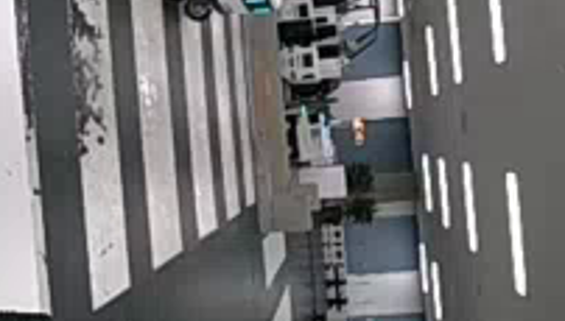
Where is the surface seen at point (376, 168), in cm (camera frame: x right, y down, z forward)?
(182.6, 15.6, 1197.6)

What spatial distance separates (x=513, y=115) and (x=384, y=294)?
6629 mm

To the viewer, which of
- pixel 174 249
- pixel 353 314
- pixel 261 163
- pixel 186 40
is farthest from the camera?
pixel 353 314

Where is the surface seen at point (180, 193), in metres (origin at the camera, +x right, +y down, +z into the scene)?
(-0.626, 0.202, 3.716)

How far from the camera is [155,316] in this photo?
3.106 m

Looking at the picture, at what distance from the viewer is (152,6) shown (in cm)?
343.9

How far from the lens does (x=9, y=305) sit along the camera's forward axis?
0.533m

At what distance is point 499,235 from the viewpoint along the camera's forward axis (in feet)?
23.110

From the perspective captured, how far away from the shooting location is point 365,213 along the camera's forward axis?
12086 mm

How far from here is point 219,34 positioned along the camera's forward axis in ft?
17.188

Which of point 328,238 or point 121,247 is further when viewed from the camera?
point 328,238

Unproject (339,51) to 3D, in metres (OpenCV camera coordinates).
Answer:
(0.925, -1.784, 9.862)

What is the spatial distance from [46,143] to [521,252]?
17.124ft

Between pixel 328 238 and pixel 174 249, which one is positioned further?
pixel 328 238

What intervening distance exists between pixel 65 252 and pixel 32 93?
587 mm

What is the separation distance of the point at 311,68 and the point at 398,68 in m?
3.276

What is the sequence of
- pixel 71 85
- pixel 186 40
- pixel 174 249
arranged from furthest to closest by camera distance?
1. pixel 186 40
2. pixel 174 249
3. pixel 71 85

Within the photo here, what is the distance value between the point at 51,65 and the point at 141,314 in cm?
129.8

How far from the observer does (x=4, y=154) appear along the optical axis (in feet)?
1.780

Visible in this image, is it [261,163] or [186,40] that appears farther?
[261,163]

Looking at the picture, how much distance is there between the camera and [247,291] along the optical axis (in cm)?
562.6

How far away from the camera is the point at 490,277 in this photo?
7.435 meters

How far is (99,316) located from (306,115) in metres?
6.911
